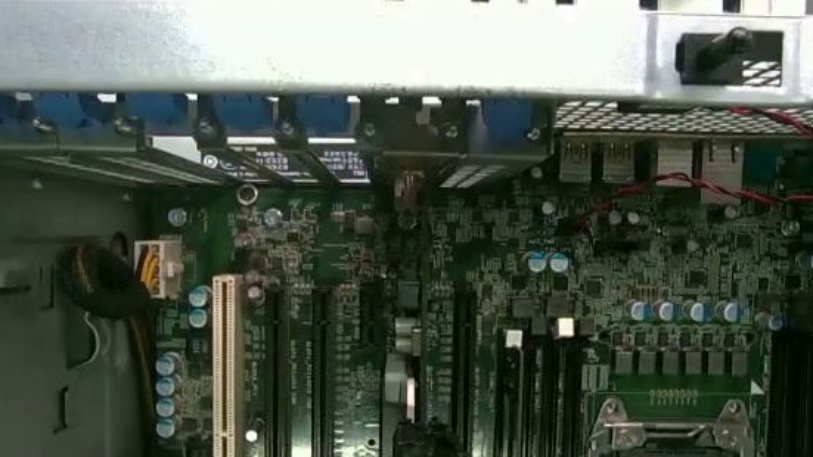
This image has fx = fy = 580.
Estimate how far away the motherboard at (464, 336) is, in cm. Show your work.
True span ≈ 28.1 cm
Edge pixels: (157, 322), (788, 352)
Apparent span = √((788 − 157)² + (352 − 322)²) = 632 px
Depth = focal length × true span ÷ apparent span = 580 × 28.1 ÷ 632 = 25.8 cm
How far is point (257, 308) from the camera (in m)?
0.255
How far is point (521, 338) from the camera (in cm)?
23.9
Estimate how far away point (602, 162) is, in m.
0.241
